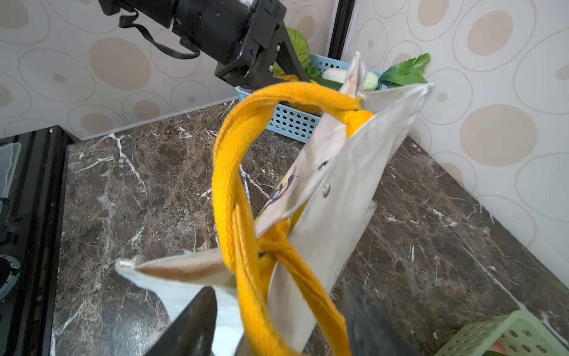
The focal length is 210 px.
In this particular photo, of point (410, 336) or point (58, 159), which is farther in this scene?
point (58, 159)

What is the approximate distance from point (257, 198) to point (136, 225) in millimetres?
206

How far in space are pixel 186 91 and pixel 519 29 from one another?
2.098ft

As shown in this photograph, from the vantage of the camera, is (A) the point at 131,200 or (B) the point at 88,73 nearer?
(A) the point at 131,200

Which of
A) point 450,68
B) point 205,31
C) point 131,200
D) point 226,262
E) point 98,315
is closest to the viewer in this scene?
point 226,262

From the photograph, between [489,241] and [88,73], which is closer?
[489,241]

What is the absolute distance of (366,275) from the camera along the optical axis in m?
0.334

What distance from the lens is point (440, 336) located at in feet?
0.974

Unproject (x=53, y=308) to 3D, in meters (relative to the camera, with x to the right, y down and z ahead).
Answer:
(-0.311, 0.164, 0.280)

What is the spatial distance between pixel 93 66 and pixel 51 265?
348mm

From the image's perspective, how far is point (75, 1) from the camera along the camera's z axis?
13.39 inches

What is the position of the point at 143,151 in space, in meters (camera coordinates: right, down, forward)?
(-0.296, -0.052, 0.434)

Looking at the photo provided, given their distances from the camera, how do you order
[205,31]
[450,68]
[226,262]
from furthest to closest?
[450,68]
[205,31]
[226,262]

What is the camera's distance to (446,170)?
46.9cm

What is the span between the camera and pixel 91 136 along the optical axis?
1.654ft

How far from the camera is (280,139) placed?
0.475 m

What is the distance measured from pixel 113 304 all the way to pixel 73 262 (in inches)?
3.78

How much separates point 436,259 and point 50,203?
0.663m

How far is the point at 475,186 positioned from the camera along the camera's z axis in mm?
432

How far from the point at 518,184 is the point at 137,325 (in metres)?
0.632

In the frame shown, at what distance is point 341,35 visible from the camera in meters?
0.592

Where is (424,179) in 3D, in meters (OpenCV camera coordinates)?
(0.287, 0.003, 0.439)

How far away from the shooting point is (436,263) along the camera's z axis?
1.149 ft
